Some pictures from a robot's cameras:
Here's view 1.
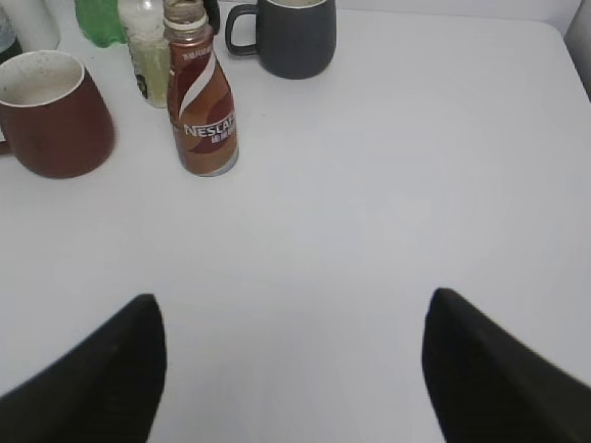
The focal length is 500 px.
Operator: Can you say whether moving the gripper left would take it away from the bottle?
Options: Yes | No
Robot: No
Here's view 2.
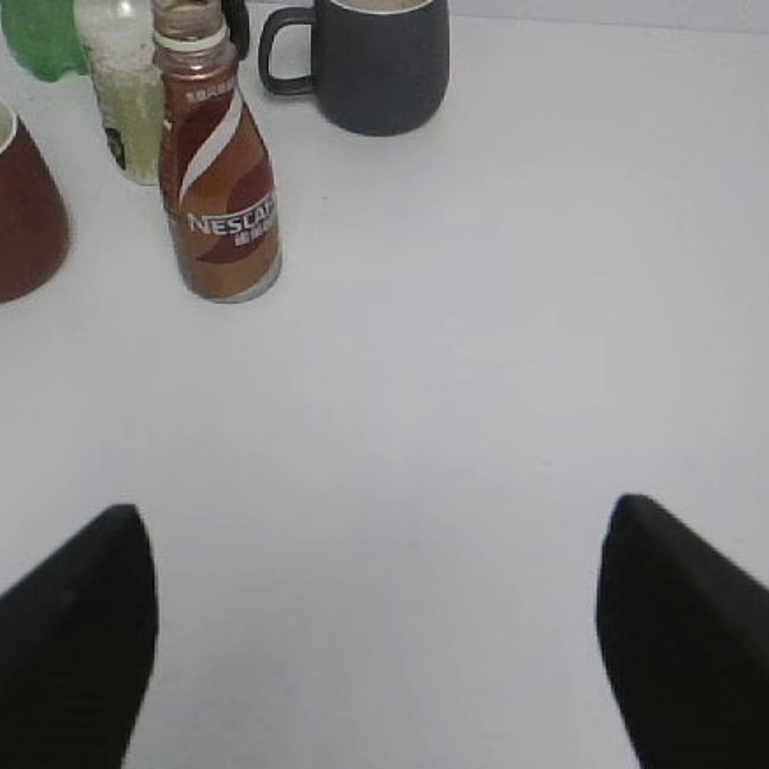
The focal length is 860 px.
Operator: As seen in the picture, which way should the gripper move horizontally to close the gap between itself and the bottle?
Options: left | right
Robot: left
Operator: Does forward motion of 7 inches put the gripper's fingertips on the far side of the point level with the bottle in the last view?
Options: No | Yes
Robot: No
